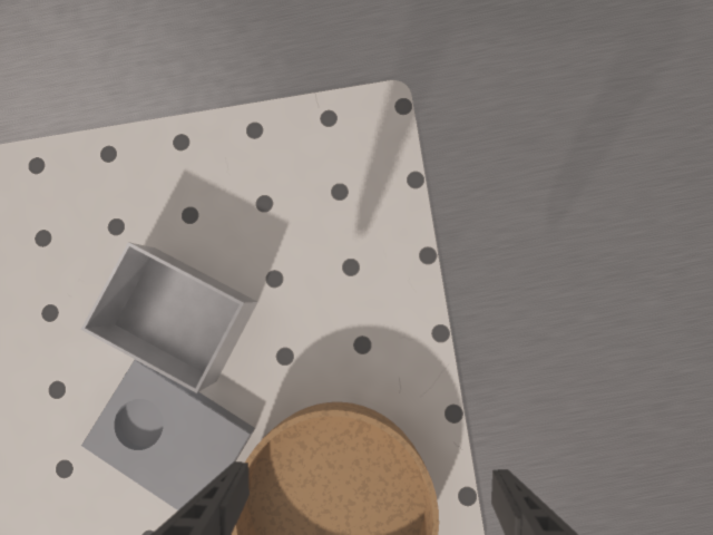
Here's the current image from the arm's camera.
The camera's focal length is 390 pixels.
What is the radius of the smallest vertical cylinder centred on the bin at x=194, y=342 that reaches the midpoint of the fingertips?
approx. 0.12 m
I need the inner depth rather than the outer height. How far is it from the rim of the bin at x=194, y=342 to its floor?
approx. 0.02 m
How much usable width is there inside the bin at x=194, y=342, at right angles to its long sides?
approx. 0.05 m
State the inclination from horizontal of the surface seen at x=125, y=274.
approx. 90°
